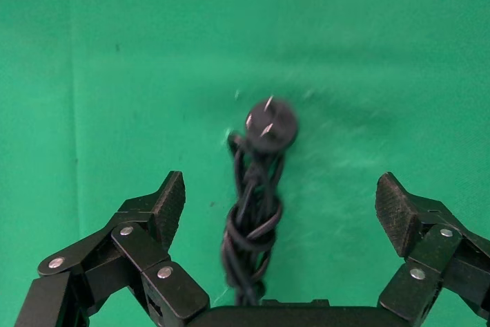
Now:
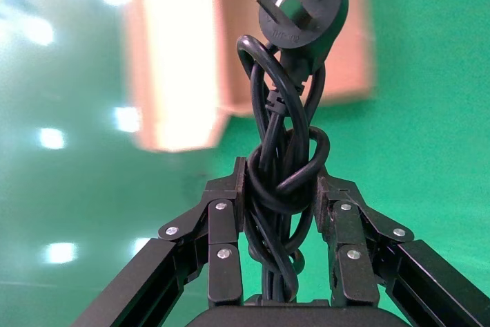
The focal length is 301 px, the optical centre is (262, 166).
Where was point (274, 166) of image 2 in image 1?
moved
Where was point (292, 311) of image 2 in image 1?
on the gripper
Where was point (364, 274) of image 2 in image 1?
on the gripper
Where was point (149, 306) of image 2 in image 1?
on the gripper
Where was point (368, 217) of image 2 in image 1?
on the gripper
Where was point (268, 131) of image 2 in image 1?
moved
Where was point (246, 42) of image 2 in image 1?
moved
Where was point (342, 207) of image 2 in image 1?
on the gripper
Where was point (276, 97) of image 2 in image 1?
moved
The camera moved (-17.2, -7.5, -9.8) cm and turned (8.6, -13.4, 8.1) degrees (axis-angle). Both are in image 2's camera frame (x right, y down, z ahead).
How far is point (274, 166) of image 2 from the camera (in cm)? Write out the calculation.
Same point in image 1: it moved, so can't triangulate
Estimated depth: about 14.7 cm
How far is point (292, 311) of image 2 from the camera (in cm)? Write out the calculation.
Same point in image 1: it moves with the camera, so can't triangulate
Estimated depth: about 7.1 cm
